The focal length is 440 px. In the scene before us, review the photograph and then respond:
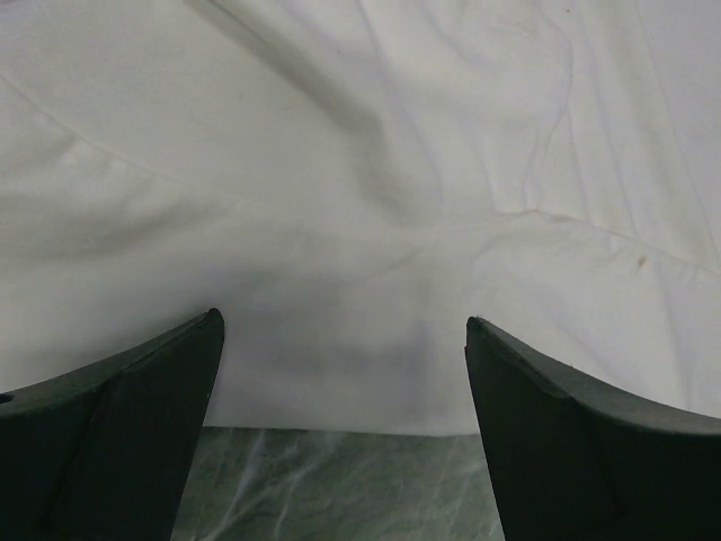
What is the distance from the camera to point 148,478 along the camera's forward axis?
0.100m

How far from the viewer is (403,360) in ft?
0.627

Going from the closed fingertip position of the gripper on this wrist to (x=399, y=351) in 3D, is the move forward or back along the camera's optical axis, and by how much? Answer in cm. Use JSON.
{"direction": "forward", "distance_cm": 4.1}

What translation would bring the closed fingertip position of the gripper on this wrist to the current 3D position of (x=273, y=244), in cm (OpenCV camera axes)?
(-2.6, -2.9, 1.6)

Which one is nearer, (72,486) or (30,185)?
(72,486)

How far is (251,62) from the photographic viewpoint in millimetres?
162

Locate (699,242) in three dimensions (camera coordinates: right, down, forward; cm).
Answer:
(23.3, -2.1, 29.8)

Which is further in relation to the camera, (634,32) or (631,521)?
(634,32)

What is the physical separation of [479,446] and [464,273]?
0.083 m

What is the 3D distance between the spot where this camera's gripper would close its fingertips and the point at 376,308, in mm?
38

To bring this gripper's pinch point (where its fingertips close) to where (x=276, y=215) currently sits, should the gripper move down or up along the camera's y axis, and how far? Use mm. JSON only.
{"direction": "up", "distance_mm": 39}

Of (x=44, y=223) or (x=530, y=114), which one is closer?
(x=44, y=223)

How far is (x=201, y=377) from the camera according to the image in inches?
5.14

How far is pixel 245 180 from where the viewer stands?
161 mm

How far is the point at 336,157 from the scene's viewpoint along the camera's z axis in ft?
0.581

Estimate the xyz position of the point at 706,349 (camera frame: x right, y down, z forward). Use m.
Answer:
(0.241, 0.053, 0.302)

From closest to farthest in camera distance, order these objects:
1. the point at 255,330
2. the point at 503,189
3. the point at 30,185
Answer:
the point at 30,185 → the point at 255,330 → the point at 503,189

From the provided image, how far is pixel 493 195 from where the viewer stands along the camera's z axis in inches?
8.45

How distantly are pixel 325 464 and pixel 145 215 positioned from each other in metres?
0.115

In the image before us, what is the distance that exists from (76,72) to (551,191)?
21.5 centimetres

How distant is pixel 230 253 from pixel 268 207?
0.022 meters

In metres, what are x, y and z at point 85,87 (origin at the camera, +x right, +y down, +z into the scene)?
(-0.087, -0.059, 0.138)

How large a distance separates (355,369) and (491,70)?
157 millimetres

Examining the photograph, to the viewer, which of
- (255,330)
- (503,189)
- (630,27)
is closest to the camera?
(255,330)

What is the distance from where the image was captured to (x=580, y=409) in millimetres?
74

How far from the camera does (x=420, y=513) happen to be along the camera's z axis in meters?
0.194

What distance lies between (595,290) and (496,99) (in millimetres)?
121
